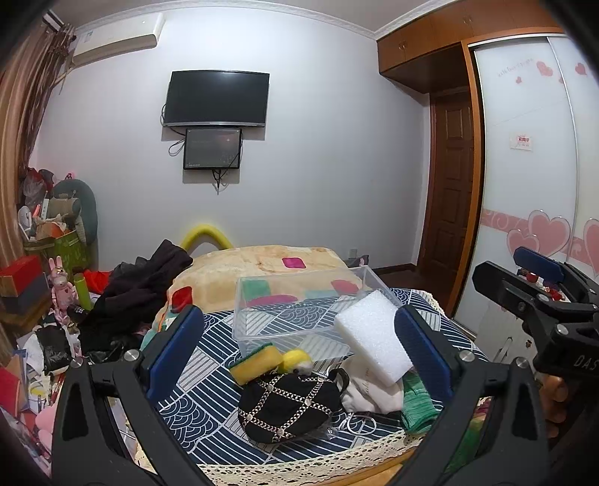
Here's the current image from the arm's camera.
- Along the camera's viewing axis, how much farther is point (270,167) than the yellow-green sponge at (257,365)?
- 138.7 centimeters
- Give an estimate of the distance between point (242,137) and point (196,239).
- 81.3 centimeters
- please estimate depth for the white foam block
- 24.5 centimeters
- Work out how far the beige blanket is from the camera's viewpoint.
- 88.8 centimeters
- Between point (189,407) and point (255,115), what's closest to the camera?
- Point (189,407)
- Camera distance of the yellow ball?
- 27.1 centimeters
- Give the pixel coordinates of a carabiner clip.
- I can't find the carabiner clip in this picture.
